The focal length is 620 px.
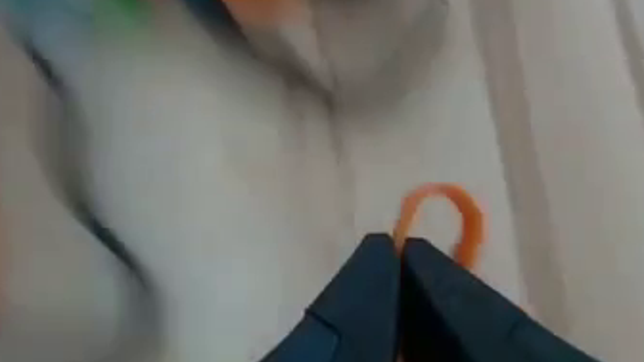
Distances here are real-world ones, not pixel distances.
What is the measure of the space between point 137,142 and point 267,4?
0.053m

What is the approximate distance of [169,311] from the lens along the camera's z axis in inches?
6.24

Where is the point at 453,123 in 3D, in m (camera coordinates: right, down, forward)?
(0.037, -0.016, 0.172)

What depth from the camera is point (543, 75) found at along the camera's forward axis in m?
0.176

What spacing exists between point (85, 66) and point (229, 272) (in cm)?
7.0

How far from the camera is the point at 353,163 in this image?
0.552ft

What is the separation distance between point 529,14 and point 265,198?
0.310ft

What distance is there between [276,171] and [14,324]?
0.247 ft

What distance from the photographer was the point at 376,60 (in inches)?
6.87

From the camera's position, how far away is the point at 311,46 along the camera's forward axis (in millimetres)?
175

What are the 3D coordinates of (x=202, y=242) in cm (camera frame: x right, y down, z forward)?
(-3.1, 1.6, 16.3)

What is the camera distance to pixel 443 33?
177mm

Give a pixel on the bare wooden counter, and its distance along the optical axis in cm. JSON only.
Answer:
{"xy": [629, 102], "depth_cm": 17.5}

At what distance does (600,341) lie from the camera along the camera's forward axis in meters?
0.159

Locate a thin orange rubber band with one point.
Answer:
[441,213]

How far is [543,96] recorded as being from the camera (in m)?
0.174
